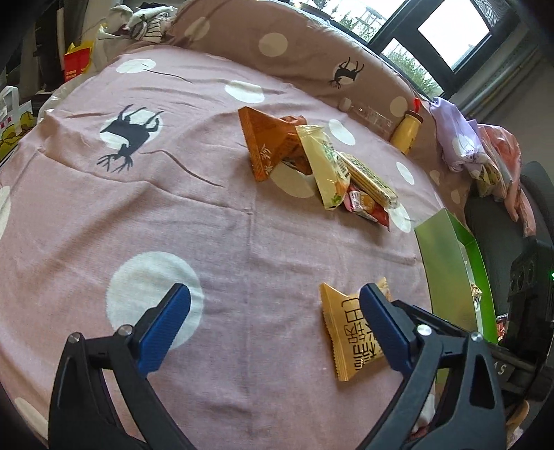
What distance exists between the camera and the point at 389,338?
7.4 cm

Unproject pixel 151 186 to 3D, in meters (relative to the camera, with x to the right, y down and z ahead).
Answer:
(-0.103, -0.032, 0.149)

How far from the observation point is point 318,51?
0.387 meters

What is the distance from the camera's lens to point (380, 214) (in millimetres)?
247

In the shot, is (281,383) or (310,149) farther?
(310,149)

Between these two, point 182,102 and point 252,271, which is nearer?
point 252,271

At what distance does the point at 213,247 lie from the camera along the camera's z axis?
15.7cm

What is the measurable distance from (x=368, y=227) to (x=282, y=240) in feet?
0.436

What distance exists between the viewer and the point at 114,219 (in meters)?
0.124

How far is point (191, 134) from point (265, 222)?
12.1 cm

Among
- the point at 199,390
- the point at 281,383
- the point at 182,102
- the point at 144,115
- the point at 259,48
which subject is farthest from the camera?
the point at 259,48

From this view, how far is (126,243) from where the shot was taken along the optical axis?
4.87 inches

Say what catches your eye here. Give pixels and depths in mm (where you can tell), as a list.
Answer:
- brown pillow (294, 45): 375 mm
- yellow bottle (409, 128): 496 mm
- orange packet (267, 142): 200 mm
- biscuit pack (367, 180): 248 mm
- red packet (367, 208): 247 mm
- clear bottle (371, 116)

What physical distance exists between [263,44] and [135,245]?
1.685ft

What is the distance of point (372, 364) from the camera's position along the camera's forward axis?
157mm

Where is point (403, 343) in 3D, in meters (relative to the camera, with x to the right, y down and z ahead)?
(0.049, 0.045, 0.063)

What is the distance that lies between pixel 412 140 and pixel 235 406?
69.8 centimetres

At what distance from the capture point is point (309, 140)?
20.1cm
